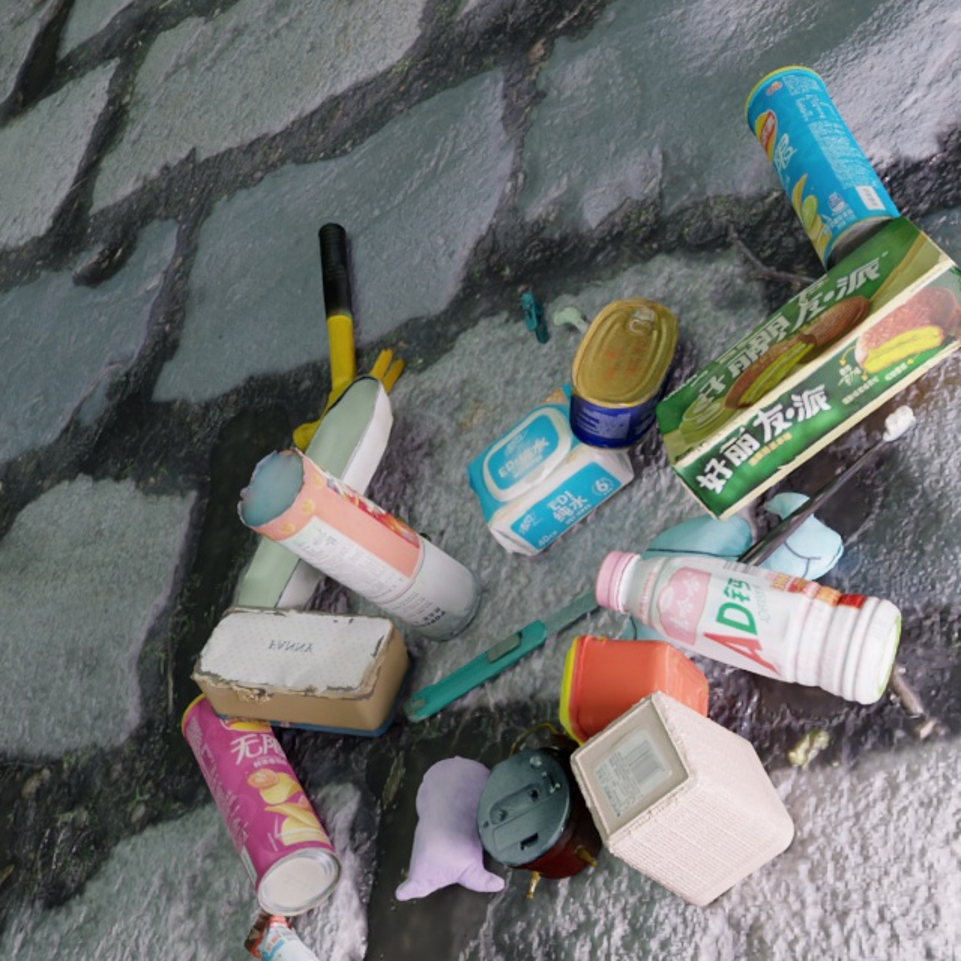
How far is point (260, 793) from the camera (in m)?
1.105
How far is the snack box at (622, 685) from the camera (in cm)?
94.9
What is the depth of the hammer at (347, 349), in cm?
144.7
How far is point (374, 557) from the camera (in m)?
1.060
